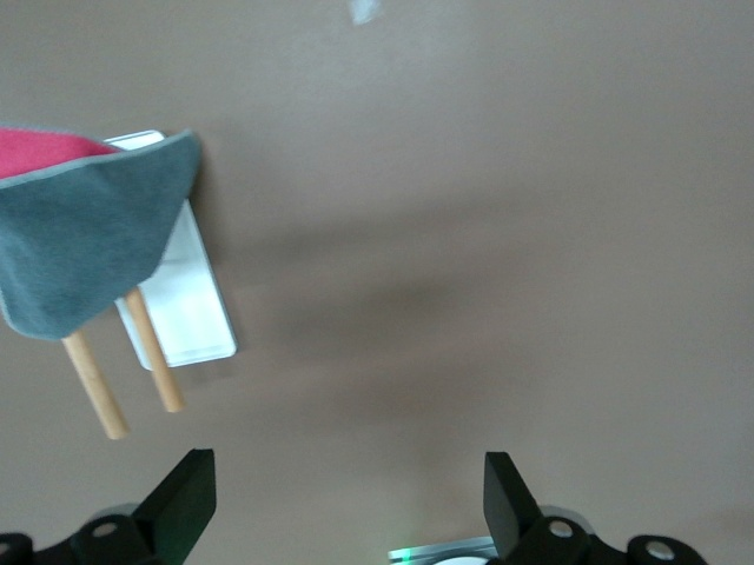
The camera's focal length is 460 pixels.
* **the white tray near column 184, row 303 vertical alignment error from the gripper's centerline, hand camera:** 2 cm up
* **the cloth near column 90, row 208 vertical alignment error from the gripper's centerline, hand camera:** 11 cm up
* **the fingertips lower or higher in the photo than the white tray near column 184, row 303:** Lower
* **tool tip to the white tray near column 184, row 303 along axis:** 32 cm
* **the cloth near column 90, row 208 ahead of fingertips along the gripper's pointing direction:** 18 cm
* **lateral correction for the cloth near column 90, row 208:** Left
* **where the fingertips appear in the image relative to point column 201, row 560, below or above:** Above
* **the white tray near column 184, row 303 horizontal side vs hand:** Left
